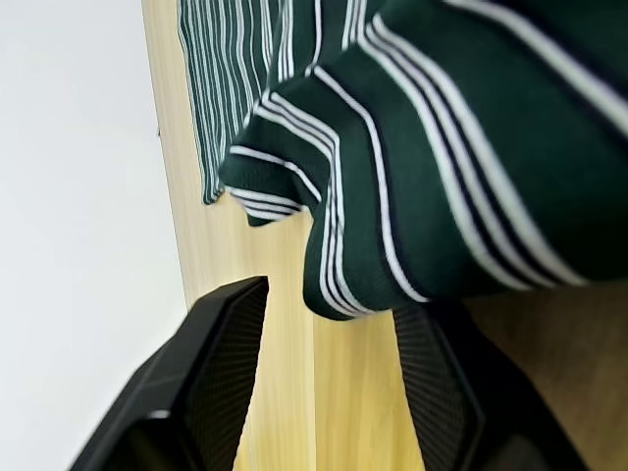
Quick one: depth of the spot at pixel <213, 361>? Roughly is fine. Tell me briefly.
About 61 mm from the camera.

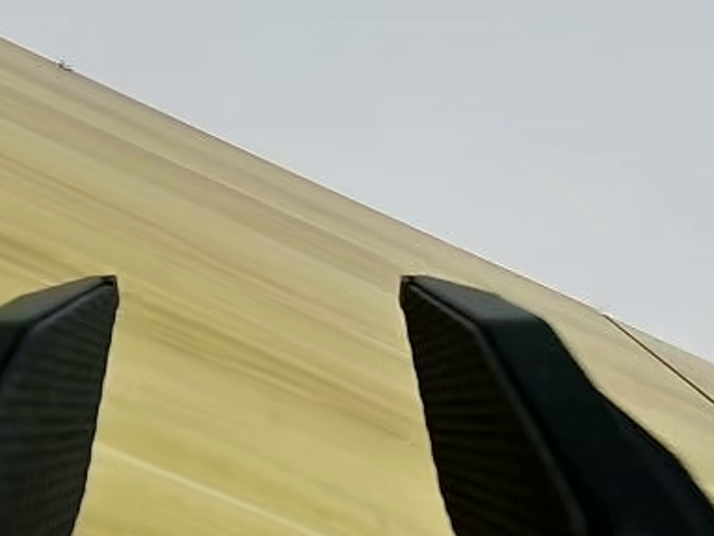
Quick one: depth of the spot at pixel <437, 77>? Roughly is fine. Tell me briefly.
About 659 mm from the camera.

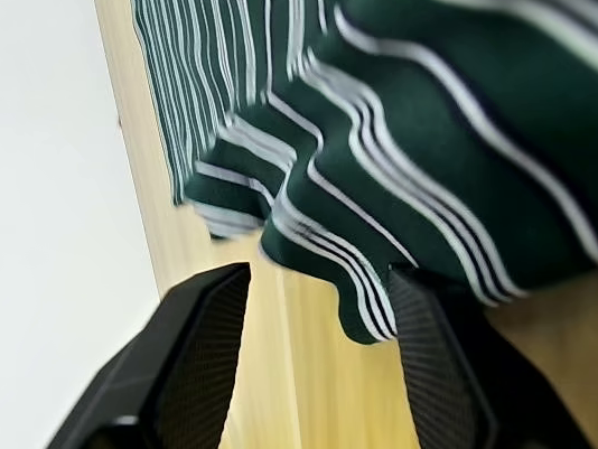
Quick one: depth of the spot at pixel <487, 50>? Roughly is fine. Tell me briefly.
About 66 mm from the camera.

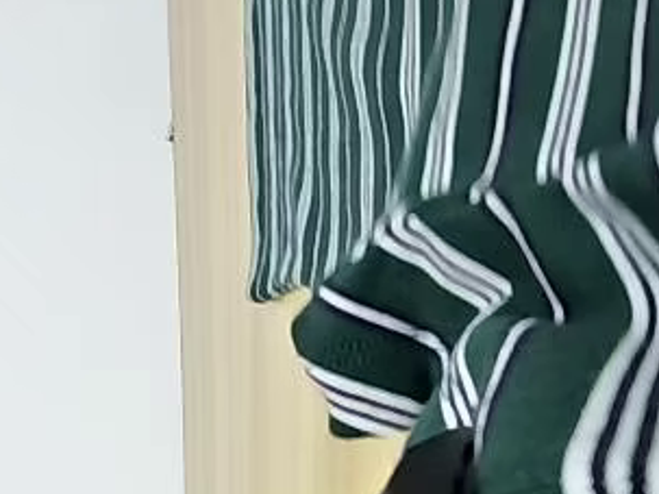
Quick one: depth of the spot at pixel <490, 194>? Roughly is fine. Tell me briefly.
About 120 mm from the camera.

